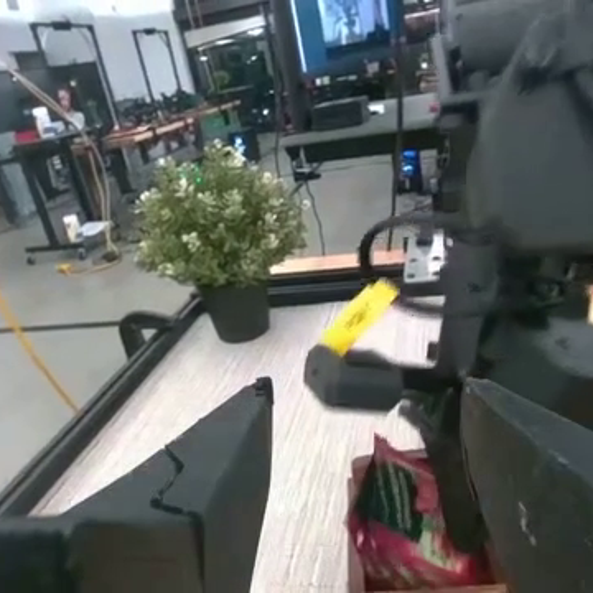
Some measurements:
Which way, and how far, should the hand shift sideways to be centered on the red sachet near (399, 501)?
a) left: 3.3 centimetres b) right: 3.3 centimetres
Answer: b
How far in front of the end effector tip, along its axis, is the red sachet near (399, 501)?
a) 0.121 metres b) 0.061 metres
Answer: a
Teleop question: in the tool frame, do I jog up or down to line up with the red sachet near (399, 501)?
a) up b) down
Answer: b
